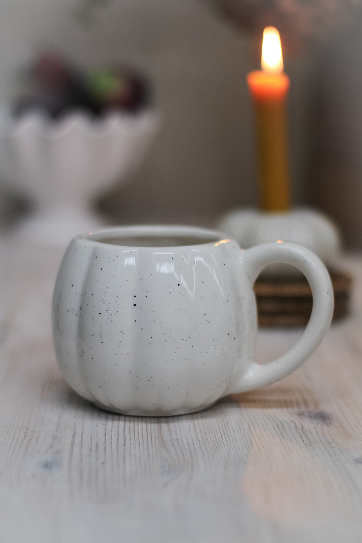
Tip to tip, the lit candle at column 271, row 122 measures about 12.3 centimetres.
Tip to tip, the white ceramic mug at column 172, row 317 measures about 13.6 centimetres.
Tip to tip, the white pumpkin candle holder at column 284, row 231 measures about 8.2 centimetres.
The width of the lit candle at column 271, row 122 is 2.0 centimetres.
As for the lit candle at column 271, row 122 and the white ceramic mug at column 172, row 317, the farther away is the lit candle.
